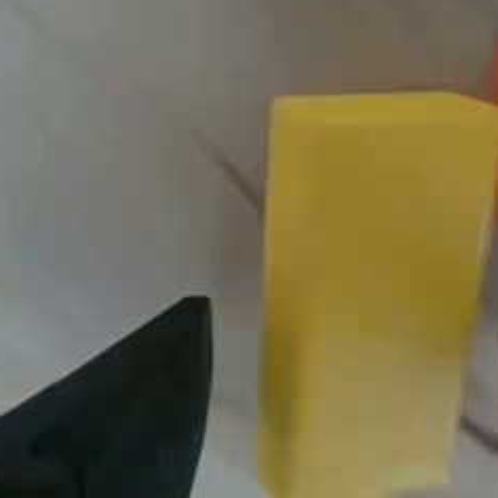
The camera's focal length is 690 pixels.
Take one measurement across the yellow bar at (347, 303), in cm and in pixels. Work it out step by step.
Real size ~ 2.8 cm
Endpoints: (266, 299), (475, 310)
Size in the image = sqrt((475 - 266)**2 + (310 - 299)**2) = 209 px
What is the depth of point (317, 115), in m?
0.080
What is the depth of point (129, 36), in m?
0.100
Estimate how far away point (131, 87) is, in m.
0.102
